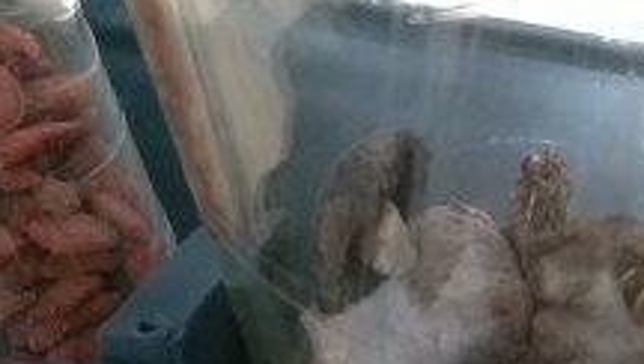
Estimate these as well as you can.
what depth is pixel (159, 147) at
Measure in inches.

I'd estimate 8.1 inches.

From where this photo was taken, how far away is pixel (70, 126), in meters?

About 0.131 meters.

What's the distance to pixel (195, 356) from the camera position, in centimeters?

I'd say 7.3 centimeters.

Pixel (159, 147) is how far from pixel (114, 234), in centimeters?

Approximately 7.8 centimeters.

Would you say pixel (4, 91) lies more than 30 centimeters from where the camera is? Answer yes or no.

no

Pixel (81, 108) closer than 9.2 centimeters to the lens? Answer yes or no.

no

